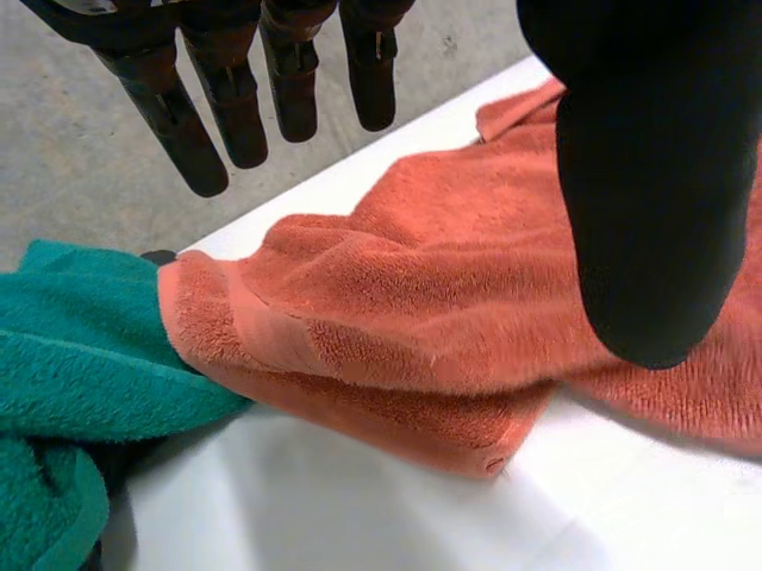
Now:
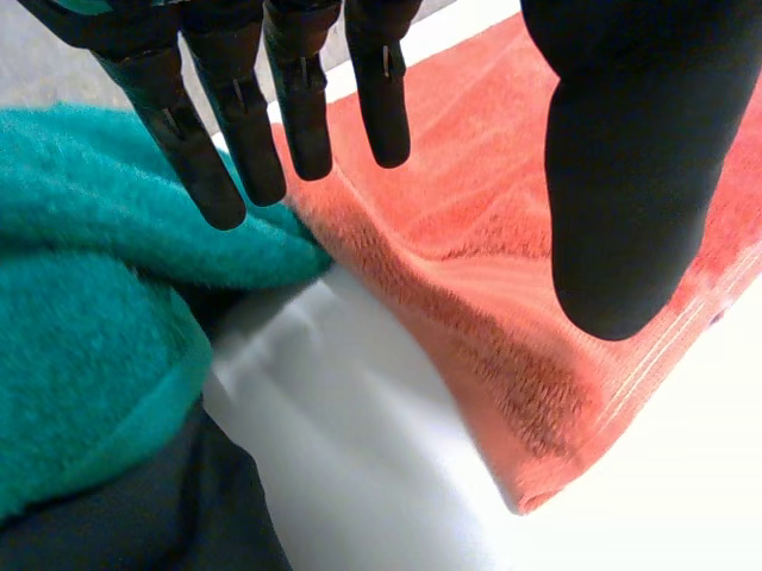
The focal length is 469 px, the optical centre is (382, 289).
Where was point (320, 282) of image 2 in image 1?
[242, 420]
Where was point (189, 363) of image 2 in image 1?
[73, 537]
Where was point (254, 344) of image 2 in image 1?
[173, 485]
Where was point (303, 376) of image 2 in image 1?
[206, 525]
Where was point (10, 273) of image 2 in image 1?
out of view
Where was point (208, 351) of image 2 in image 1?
[103, 515]
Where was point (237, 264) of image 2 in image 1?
[149, 419]
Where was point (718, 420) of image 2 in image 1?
out of view
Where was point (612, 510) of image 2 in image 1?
out of view
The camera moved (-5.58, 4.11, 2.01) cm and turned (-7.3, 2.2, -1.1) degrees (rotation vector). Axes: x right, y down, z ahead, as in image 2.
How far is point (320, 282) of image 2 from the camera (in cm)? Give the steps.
Same point in image 1: (242, 420)
Lens distortion: small
With the camera's turn undone = (242, 420) rotated by (7.3, -2.2, 1.1) degrees = (224, 356)
Disparity in x = 224 - 320 = -96 px
Pixels from centre = 224 - 382 = -158 px
Depth = (focal length * move right - pixels from centre * move ahead) / disparity = (469 * (-5.58) - (-158) * 2.01) / (-96) = (-2617.02 - (-317.58)) / (-96) = -2299.44 / (-96) = 24.0 cm
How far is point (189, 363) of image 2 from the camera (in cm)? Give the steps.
Same point in image 1: (73, 537)
Lens distortion: small
With the camera's turn undone = (73, 537) rotated by (7.3, -2.2, 1.1) degrees = (61, 464)
Disparity in x = 61 - 189 = -128 px
Pixels from centre = 61 - 382 = -321 px
Depth = (focal length * move right - pixels from centre * move ahead) / disparity = (469 * (-5.58) - (-321) * 2.01) / (-128) = (-2617.02 - (-645.21)) / (-128) = -1971.81 / (-128) = 15.4 cm
